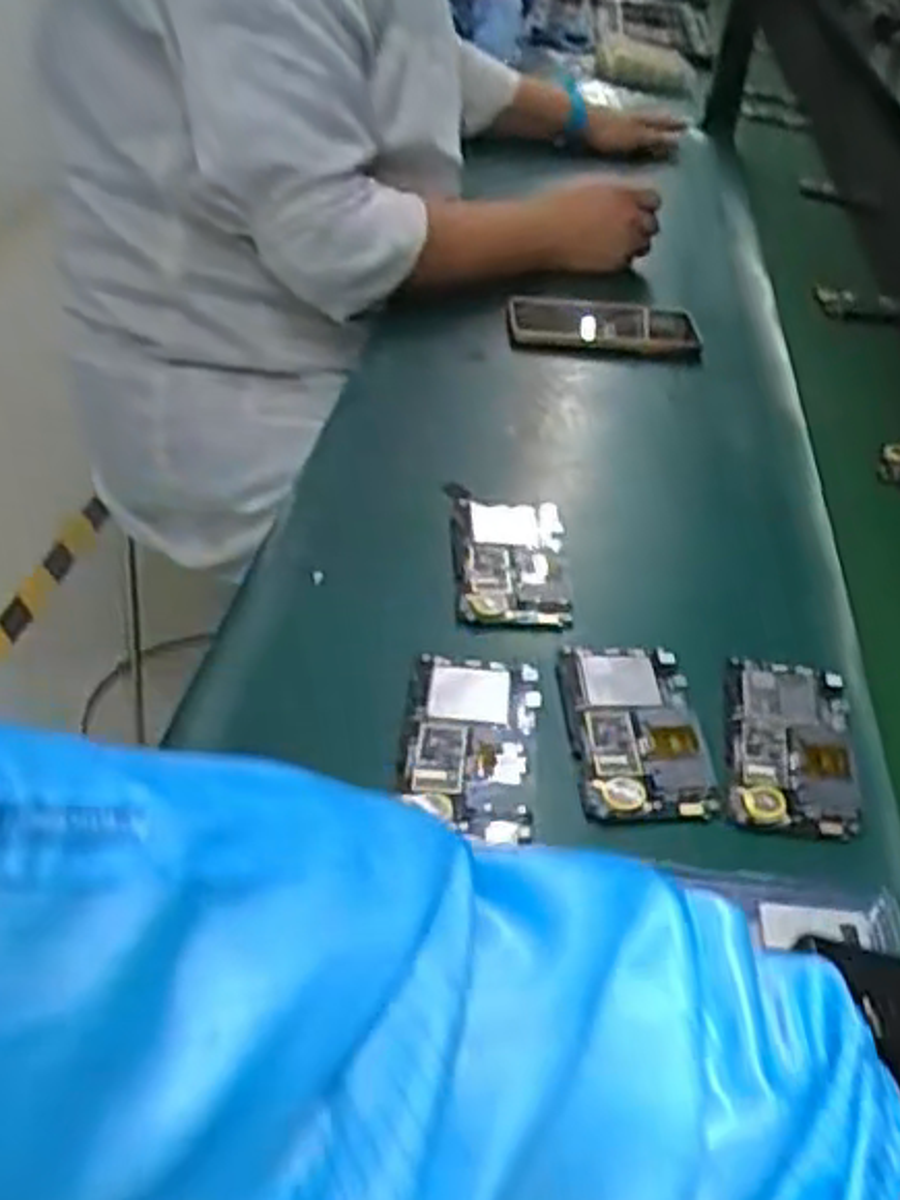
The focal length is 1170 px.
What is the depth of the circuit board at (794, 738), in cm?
60.8
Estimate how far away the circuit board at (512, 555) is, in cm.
71.8
